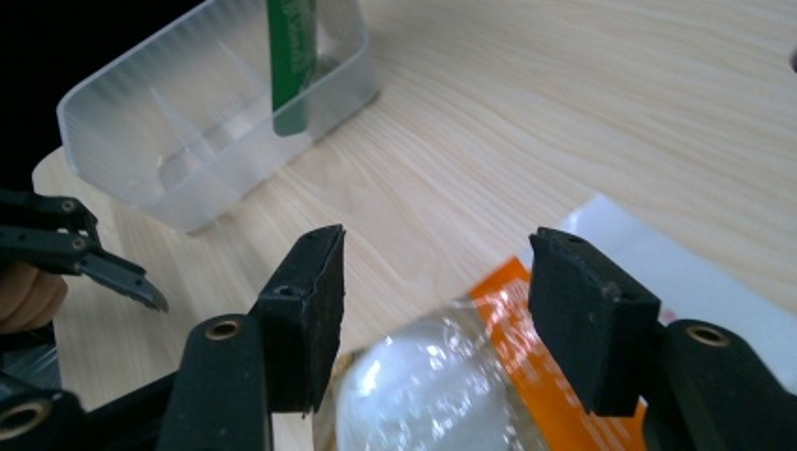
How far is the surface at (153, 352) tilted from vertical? 90°.
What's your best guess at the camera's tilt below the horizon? 52°.
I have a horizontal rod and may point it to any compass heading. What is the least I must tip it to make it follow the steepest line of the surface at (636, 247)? 10°.
